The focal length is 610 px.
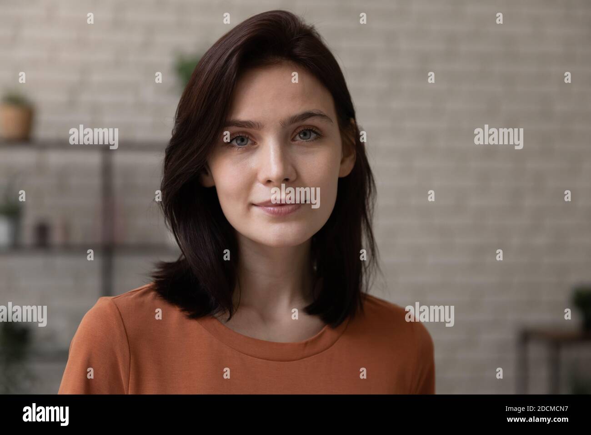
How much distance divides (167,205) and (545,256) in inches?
111

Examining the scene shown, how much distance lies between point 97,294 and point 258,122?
8.10 ft

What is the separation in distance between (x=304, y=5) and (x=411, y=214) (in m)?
1.30

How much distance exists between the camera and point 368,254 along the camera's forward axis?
160 cm

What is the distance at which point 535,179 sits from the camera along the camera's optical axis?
3500 mm

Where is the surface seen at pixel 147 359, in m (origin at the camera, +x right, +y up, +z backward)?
(-0.27, -0.26, -1.13)

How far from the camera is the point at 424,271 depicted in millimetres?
3449

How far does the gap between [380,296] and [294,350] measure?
7.01ft

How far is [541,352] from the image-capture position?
3510mm

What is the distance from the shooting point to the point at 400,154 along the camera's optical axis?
11.3ft

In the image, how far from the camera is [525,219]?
3490mm

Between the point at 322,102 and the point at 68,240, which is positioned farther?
the point at 68,240

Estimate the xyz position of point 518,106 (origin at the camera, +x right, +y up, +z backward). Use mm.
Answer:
(1275, 632, -3488)

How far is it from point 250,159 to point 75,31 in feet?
8.35

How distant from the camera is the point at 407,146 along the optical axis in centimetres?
344

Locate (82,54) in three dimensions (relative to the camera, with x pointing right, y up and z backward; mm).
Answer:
(-1135, 864, -3250)

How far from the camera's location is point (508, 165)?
3480 millimetres

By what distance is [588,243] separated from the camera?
3535 mm

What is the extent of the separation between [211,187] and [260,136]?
225 mm

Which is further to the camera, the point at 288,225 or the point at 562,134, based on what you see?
the point at 562,134
